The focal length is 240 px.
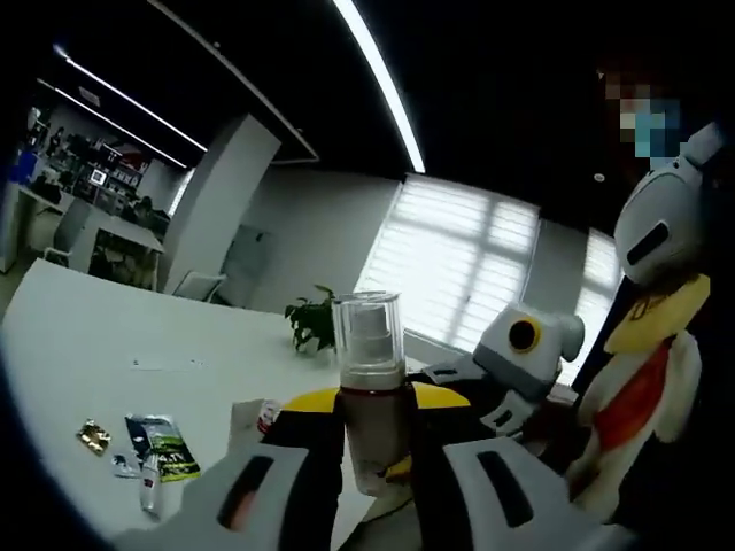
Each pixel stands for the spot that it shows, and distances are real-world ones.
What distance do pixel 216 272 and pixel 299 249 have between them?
1.21 metres

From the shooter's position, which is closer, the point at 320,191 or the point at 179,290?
the point at 179,290

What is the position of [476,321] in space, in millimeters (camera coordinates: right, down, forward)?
(1065, 489, 2317)

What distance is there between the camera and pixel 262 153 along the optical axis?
8.888 feet

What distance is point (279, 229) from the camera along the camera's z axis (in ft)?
10.88

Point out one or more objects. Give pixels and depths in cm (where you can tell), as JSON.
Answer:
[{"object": "gold sachet", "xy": [92, 436]}, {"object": "white tube", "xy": [151, 487]}, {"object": "white table", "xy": [103, 356]}, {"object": "plush toy", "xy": [655, 321]}, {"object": "potted plant", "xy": [308, 321], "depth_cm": 109.5}, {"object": "green packet", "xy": [164, 445]}]

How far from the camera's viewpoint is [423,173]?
9.335 ft

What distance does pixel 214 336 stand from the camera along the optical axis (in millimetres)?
784

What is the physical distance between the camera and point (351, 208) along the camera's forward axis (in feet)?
9.96

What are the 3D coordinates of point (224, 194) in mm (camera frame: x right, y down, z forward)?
(-1824, -984, 2470)

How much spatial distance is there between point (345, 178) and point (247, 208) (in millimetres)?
1840

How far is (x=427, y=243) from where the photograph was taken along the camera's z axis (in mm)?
2669

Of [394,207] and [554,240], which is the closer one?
[554,240]

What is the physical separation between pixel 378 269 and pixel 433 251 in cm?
65.6

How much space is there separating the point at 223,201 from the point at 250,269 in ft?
3.79

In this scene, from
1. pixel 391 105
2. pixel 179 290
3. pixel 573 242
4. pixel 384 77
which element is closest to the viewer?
pixel 179 290

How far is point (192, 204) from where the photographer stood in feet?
7.12

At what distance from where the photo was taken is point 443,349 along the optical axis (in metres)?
2.32
